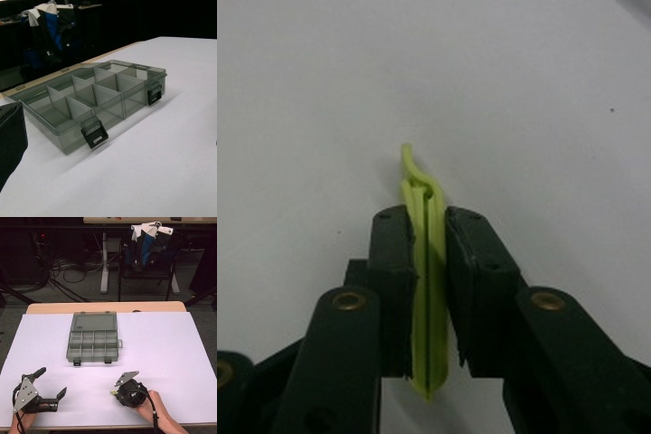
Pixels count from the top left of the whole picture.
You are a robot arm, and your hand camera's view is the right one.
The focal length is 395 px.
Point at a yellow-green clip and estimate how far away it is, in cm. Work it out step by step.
Position in the image: (425, 272)
Opposite edges: (421, 171), (434, 392)
Apparent size = √((434 − 421)² + (392 − 171)²) = 221 px
Actual size ≈ 5.4 cm
Depth = focal length × actual size / apparent size = 395 × 5.4 / 221 = 9.7 cm
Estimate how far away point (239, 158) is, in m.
0.123
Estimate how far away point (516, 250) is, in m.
0.114
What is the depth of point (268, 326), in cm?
10.9
